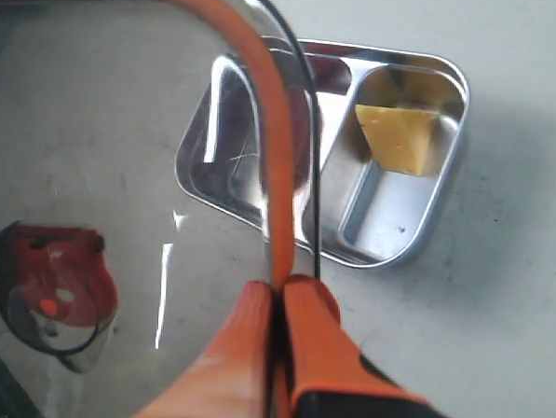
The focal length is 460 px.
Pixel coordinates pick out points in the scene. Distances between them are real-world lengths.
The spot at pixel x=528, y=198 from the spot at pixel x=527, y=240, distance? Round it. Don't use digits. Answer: three centimetres
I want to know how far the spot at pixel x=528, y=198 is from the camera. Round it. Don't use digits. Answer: thirty-one centimetres
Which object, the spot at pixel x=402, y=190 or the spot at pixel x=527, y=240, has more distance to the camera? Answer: the spot at pixel x=402, y=190
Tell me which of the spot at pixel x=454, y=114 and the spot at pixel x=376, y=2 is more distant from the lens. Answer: the spot at pixel x=376, y=2
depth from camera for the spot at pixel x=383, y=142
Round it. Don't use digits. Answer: thirty-three centimetres
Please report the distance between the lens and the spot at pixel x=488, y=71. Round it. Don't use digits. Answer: thirty-four centimetres
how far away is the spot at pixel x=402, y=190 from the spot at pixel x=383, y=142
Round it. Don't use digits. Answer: four centimetres
